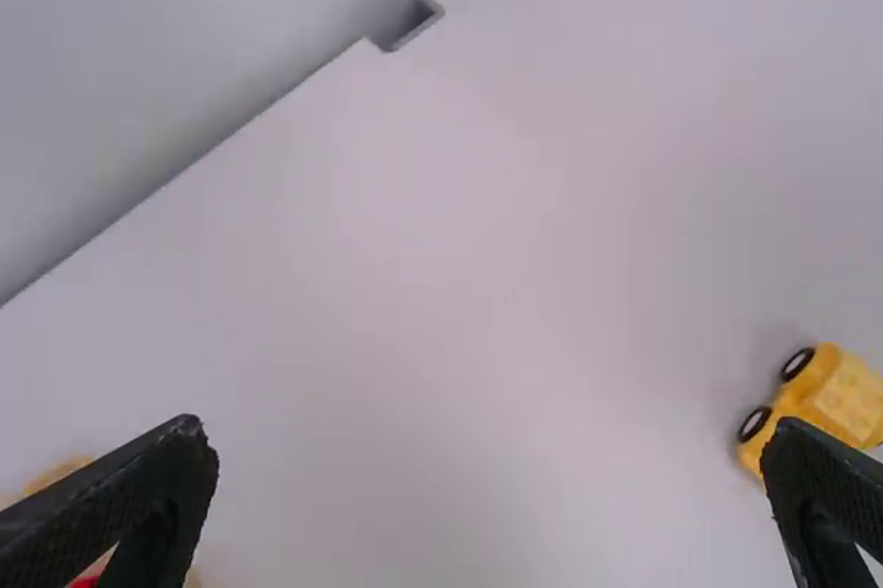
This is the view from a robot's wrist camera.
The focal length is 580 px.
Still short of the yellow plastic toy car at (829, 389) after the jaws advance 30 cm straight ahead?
Nope

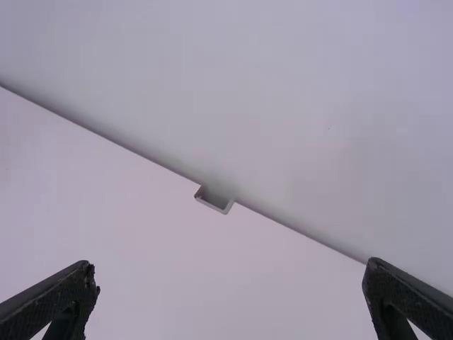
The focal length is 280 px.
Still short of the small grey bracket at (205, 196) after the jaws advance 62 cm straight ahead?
Nope

